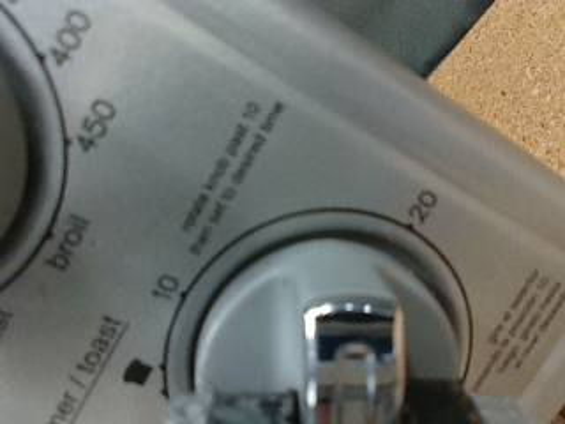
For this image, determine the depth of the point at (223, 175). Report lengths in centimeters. 6.6 cm
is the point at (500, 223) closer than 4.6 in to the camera Yes
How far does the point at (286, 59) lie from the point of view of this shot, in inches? 2.5 in
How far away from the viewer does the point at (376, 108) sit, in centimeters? 6.7 cm
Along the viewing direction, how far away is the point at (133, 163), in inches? 2.5 in
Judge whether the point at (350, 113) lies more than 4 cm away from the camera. Yes
